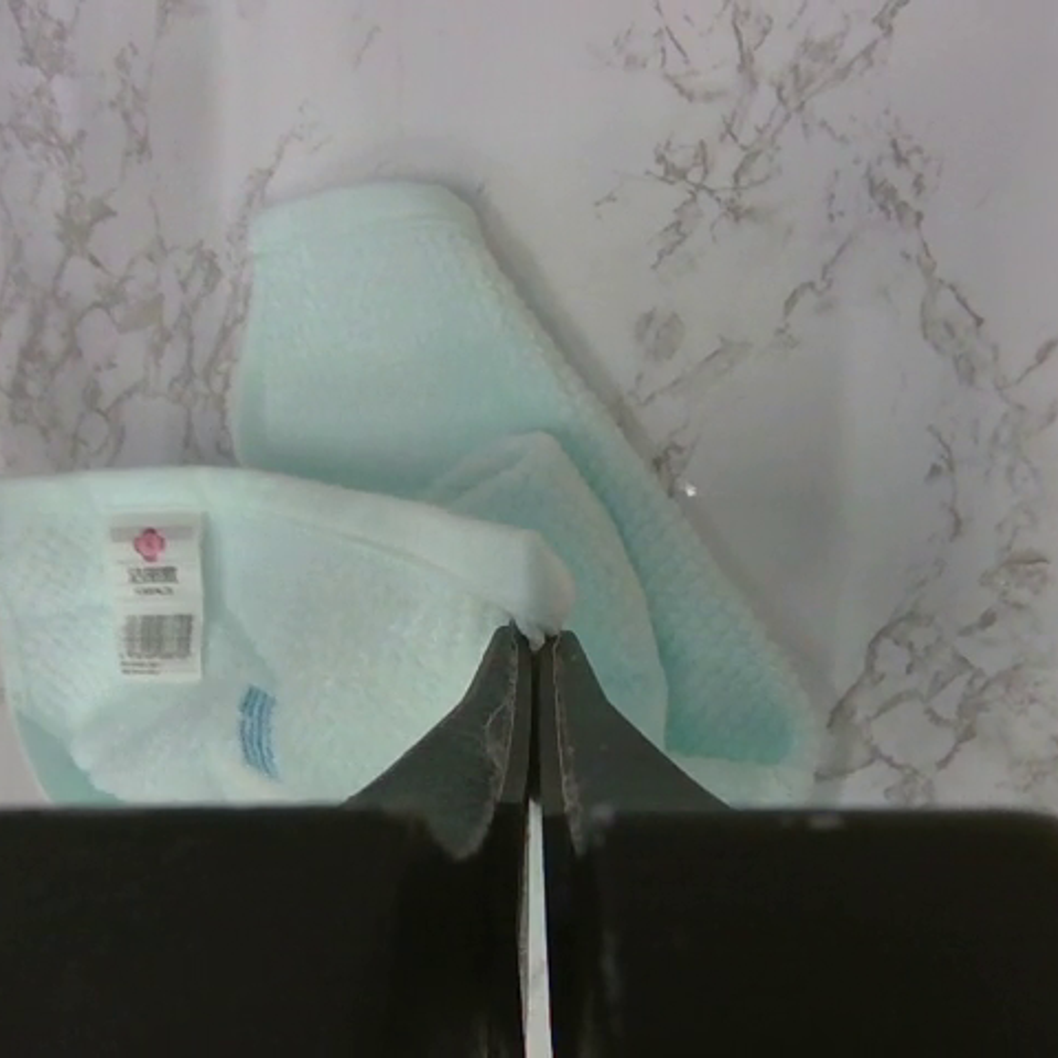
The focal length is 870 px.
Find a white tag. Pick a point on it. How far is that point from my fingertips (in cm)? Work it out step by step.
Where the fingertips would meet: at (537, 652), depth: about 14.9 cm
White tag: at (153, 549), depth: about 24.1 cm
Forward = object depth - fingertip depth = 24.1 - 14.9 = 9.2 cm
Right of the fingertips: about -10.9 cm
Down from the fingertips: about -1.6 cm
Distance = sqrt(forward^2 + right^2 + down^2) = sqrt(9.2^2 + (-10.9)^2 + (-1.6)^2) = 14.4 cm
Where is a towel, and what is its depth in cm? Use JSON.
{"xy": [400, 373], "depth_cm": 24.3}
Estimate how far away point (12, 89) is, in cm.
33.0
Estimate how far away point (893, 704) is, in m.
0.191
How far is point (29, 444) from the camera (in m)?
0.336
